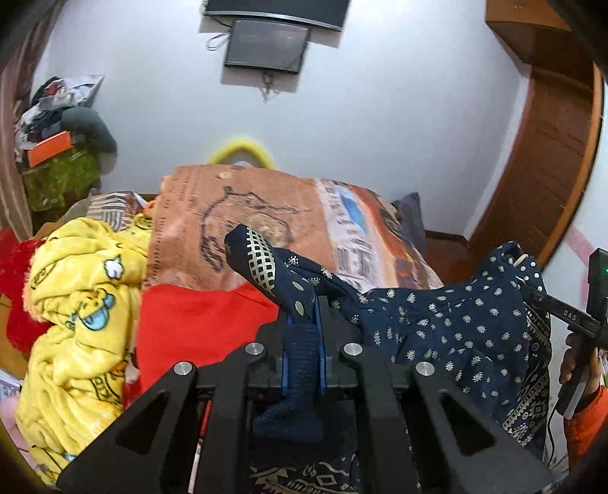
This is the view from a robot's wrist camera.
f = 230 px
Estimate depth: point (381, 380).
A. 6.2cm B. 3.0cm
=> A. 6.2cm
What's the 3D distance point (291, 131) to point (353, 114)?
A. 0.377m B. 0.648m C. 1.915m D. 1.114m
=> A. 0.377m
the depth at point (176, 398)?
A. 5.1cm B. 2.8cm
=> A. 5.1cm
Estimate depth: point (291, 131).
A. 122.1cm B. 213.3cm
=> A. 122.1cm
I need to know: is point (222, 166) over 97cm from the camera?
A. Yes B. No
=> B. No
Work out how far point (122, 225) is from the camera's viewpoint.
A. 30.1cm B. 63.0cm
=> B. 63.0cm
